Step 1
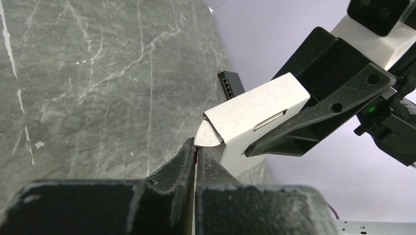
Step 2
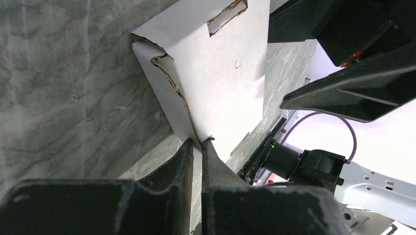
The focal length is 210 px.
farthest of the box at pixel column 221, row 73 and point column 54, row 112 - The box at pixel column 221, row 73.
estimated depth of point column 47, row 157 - 88 millimetres.
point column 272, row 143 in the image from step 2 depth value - 448 millimetres.
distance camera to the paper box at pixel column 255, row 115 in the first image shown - 143 millimetres.
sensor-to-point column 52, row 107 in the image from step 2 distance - 82 millimetres.
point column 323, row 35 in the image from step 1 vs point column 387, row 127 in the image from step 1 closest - Point column 323, row 35 in the image from step 1.
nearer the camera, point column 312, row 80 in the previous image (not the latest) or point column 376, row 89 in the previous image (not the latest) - Point column 376, row 89 in the previous image (not the latest).
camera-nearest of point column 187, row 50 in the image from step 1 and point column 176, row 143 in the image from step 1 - Point column 176, row 143 in the image from step 1.
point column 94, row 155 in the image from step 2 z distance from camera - 107 millimetres.
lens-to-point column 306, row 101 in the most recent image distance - 144 millimetres.
